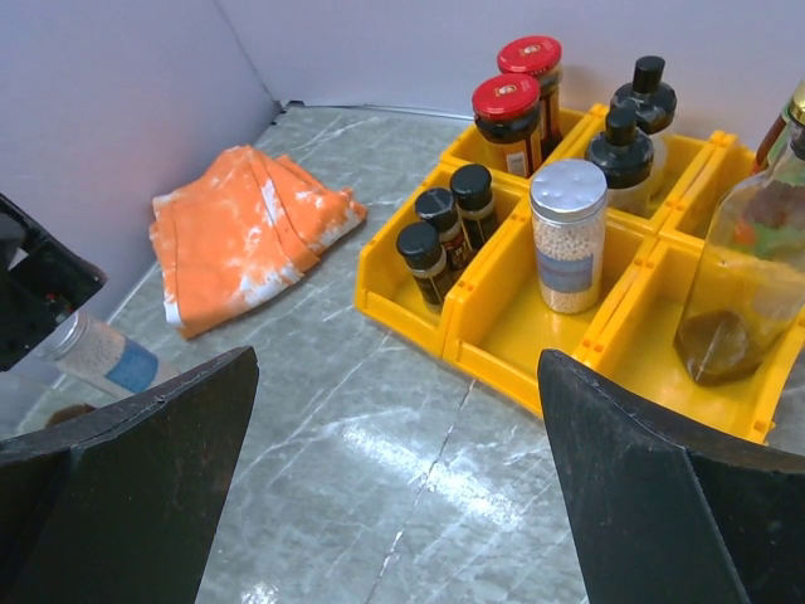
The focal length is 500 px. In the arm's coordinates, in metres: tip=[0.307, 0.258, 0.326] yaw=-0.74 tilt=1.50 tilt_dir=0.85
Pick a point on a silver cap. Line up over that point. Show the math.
Silver cap: at (569, 189)
Going straight down, the gripper lands at: (522, 540)
Offset right in the image ~ 0.081 m
Offset up in the image ~ 0.216 m
Image right, in the arm's axes = (cos(yaw), sin(yaw)) = (cos(-0.74), sin(-0.74)) = (0.738, -0.674)
Image up, in the arm's axes = (-sin(yaw), cos(yaw)) = (0.674, 0.738)
Move = offset right * image right + offset up * image up = 0.081 * (0.738, -0.674) + 0.216 * (0.674, 0.738) = (0.205, 0.105) m
Target = tip + move = (0.307, 0.258) + (0.205, 0.105) = (0.512, 0.363) m
Distance to move = sqrt(0.205**2 + 0.105**2) = 0.230 m
Lined up already (within 0.02 m)? 0.230 >= 0.02, so no
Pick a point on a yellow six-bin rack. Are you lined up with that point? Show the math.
Yellow six-bin rack: at (493, 327)
Going straight down, the gripper lands at: (522, 540)
Offset right in the image ~ -0.004 m
Offset up in the image ~ 0.196 m
Image right, in the arm's axes = (cos(yaw), sin(yaw)) = (cos(-0.74), sin(-0.74)) = (0.738, -0.674)
Image up, in the arm's axes = (-sin(yaw), cos(yaw)) = (0.674, 0.738)
Move = offset right * image right + offset up * image up = -0.004 * (0.738, -0.674) + 0.196 * (0.674, 0.738) = (0.129, 0.147) m
Target = tip + move = (0.307, 0.258) + (0.129, 0.147) = (0.436, 0.405) m
Distance to move = sqrt(0.129**2 + 0.147**2) = 0.196 m
Lined up (within 0.02 m)? 0.196 >= 0.02, so no
